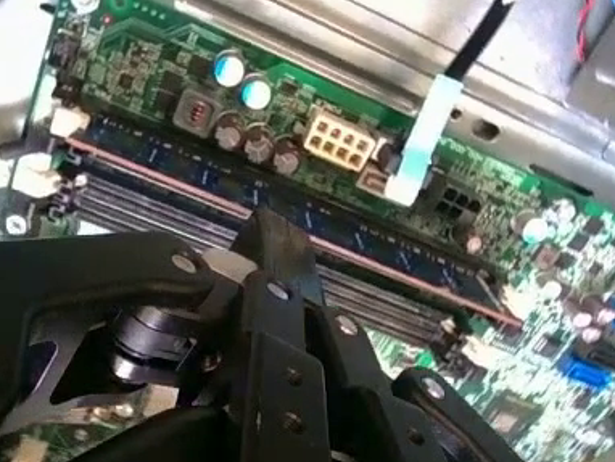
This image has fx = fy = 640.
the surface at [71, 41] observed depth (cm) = 17
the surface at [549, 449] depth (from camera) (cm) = 25
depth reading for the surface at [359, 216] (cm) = 20
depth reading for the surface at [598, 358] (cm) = 23
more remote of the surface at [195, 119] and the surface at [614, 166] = surface at [614, 166]
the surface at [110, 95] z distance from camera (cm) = 18
